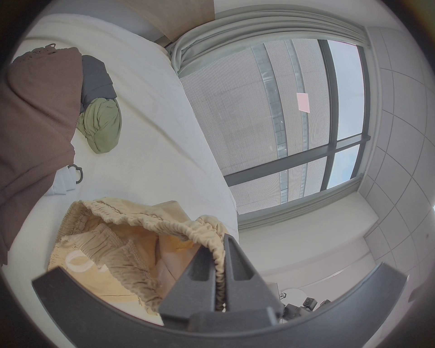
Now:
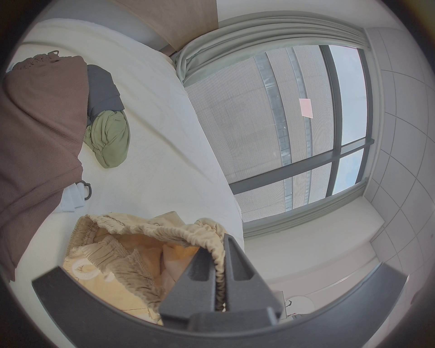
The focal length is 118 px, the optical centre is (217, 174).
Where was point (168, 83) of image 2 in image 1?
[163, 74]
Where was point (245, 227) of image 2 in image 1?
[239, 219]
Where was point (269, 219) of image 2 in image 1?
[263, 211]
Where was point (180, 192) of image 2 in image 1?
[172, 180]
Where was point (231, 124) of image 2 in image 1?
[226, 115]
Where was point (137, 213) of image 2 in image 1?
[127, 199]
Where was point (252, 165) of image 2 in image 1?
[247, 157]
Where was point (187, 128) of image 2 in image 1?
[181, 118]
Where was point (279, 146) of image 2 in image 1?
[275, 140]
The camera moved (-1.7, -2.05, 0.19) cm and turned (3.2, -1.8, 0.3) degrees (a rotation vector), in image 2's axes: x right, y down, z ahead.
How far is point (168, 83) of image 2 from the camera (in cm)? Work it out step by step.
Match in image 1: (163, 74)
Lens distortion: too large to triangulate
Depth by eye ≈ 58.4 cm
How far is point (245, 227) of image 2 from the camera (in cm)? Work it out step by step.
Match in image 1: (239, 219)
Lens distortion: small
With the camera's turn undone = (239, 219) rotated by (-3.2, 1.8, -0.3) degrees = (244, 227)
Shift in x = 244 - 245 = -1 px, too small to triangulate
Depth by eye ≈ 175.0 cm
